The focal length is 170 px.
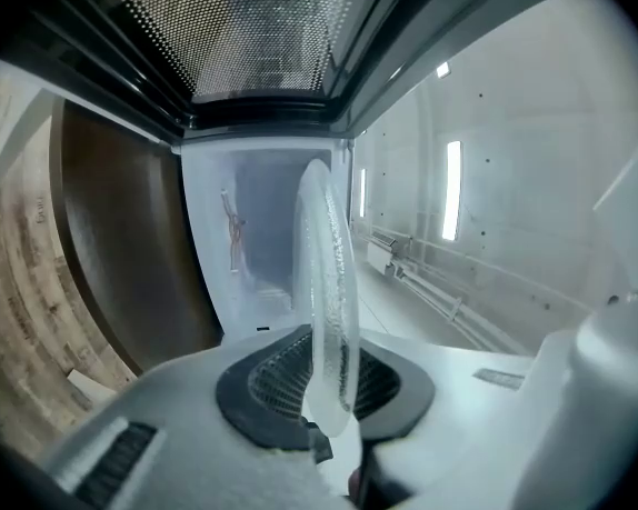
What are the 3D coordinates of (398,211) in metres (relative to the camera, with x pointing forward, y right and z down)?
(3.548, 1.815, -0.973)

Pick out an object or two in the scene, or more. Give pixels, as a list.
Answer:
- plate (328, 285)

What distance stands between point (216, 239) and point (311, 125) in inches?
8.50

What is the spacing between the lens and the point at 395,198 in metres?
3.59

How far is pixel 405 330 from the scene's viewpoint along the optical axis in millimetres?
2143

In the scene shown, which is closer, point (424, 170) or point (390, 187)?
point (424, 170)

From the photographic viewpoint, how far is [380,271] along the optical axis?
3.47 meters

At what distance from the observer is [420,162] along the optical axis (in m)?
2.58

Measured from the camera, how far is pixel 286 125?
0.16m

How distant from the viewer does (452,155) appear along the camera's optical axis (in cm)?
151.4

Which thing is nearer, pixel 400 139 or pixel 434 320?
pixel 434 320

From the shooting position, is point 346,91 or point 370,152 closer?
point 346,91

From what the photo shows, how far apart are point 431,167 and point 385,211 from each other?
162.7cm

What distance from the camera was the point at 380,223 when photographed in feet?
13.94

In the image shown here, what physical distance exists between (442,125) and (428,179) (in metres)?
1.06

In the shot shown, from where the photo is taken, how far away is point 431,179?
256.2cm

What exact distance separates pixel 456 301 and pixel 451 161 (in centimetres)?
166.9

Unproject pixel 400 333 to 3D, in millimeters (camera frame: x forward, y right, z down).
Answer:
(2087, 1122, 1095)
